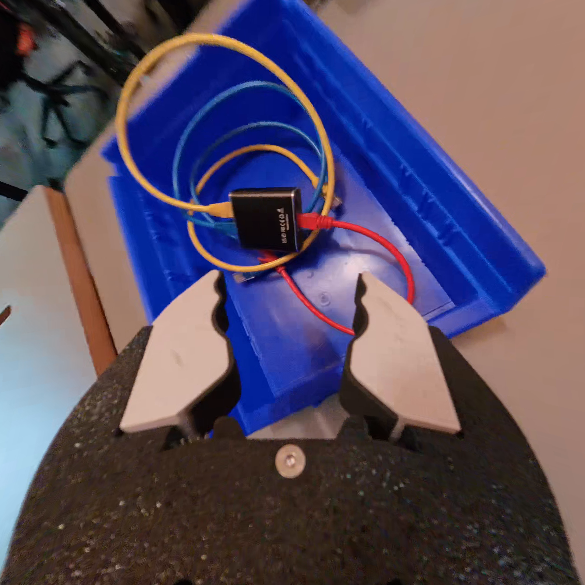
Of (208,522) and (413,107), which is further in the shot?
(413,107)

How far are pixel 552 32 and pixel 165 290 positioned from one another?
15.20 inches

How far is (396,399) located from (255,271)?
19.4 cm

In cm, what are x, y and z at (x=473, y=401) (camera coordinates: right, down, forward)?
(4.7, 2.8, 6.4)

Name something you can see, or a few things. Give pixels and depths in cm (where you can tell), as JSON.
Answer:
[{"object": "yellow cord", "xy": [172, 44]}, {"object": "black switch", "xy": [267, 218], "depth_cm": 20.6}, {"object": "grey table", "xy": [475, 79], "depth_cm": 21.9}, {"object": "red cord", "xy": [379, 240]}, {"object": "blue bin", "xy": [411, 164], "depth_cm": 15.0}, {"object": "blue cord", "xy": [235, 132]}]

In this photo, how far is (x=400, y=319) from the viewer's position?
9.1 centimetres

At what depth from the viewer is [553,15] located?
0.203 m

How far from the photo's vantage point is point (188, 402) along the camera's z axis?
0.064m

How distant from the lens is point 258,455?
5.0cm

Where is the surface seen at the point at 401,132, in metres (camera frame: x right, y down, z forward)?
(0.063, -0.092, 0.142)

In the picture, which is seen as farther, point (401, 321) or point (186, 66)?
point (186, 66)

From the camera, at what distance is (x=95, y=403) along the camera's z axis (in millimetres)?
63

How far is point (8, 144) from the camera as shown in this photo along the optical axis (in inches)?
87.93

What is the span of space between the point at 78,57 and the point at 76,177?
100.15 inches

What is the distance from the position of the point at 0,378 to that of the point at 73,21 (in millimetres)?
1348

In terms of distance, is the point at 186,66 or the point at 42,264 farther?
the point at 42,264

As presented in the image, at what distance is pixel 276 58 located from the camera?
0.230 m

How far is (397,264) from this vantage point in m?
0.220
